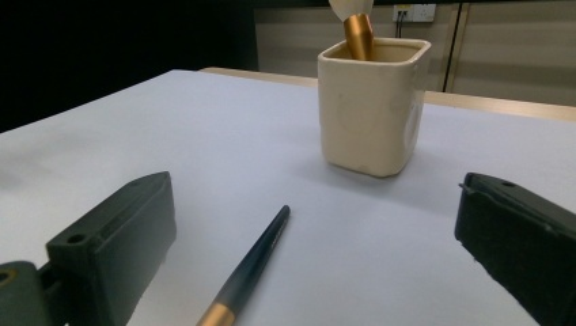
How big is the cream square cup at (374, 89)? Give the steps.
Actual size ~ 13.1 cm
Opposite edges: (374, 41), (374, 175)
Size in the image = 175 - 41 = 134 px
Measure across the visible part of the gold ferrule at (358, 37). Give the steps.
Actual size ~ 2.4 cm
Opposite edges: (346, 40), (373, 35)
Size in the image = sqrt((373 - 346)**2 + (40 - 35)**2) = 27 px
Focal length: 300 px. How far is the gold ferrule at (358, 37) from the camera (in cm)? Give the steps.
Depth = focal length * actual size / size in the image = 300 * 2.4 / 27 = 26.7 cm
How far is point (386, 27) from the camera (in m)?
1.367
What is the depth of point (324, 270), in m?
0.202
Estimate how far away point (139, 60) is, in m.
1.088
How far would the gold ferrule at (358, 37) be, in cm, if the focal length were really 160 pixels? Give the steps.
Depth = focal length * actual size / size in the image = 160 * 2.4 / 27 = 14.2 cm
